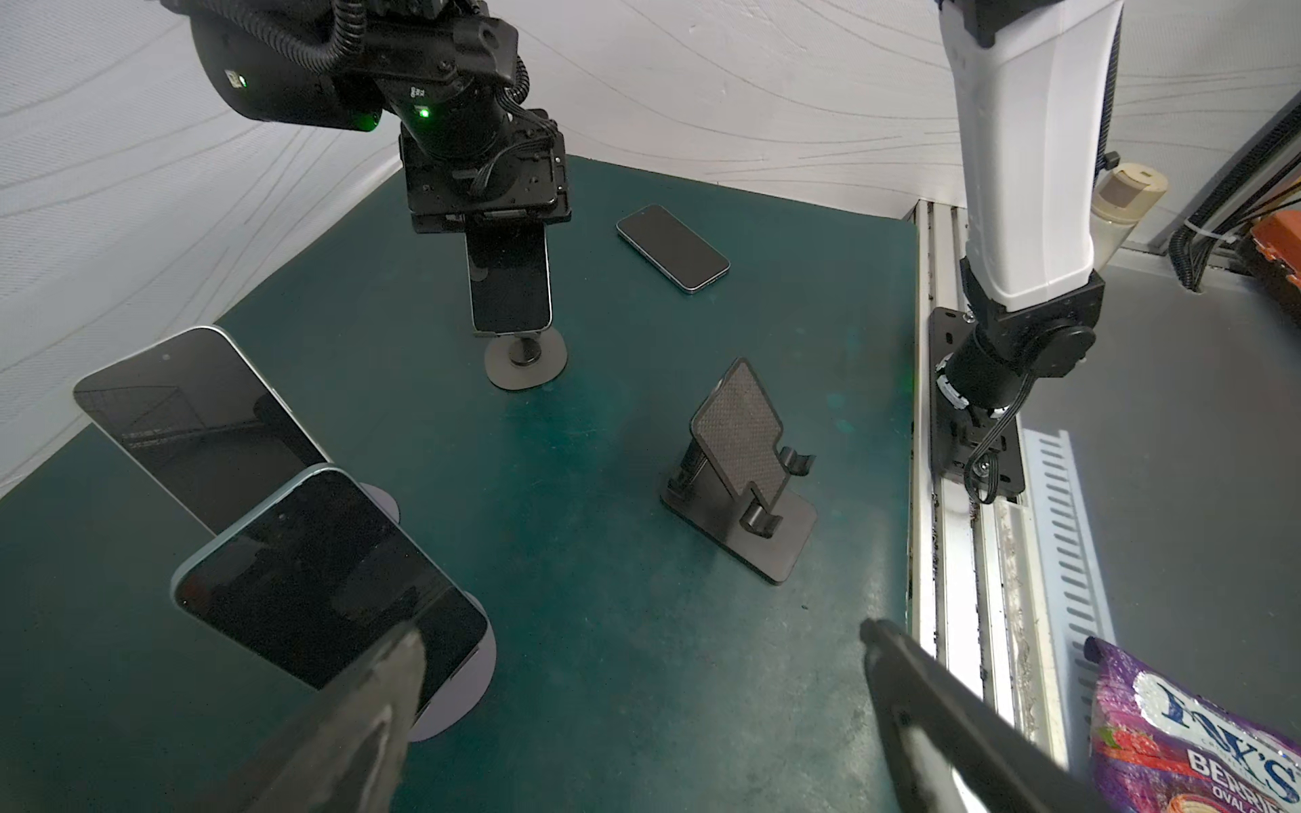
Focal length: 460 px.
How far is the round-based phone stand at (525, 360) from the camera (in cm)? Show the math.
Real size: about 8.2 cm
Opposite edges: (485, 367), (567, 353)
Size in the image = sqrt((567 - 485)^2 + (367 - 353)^2) = 83 px
Distance from the camera = focal length * real size / size in the image = 460 * 8.2 / 83 = 45.4 cm
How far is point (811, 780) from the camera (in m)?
0.277
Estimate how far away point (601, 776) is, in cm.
27.8
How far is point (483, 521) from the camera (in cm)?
36.8
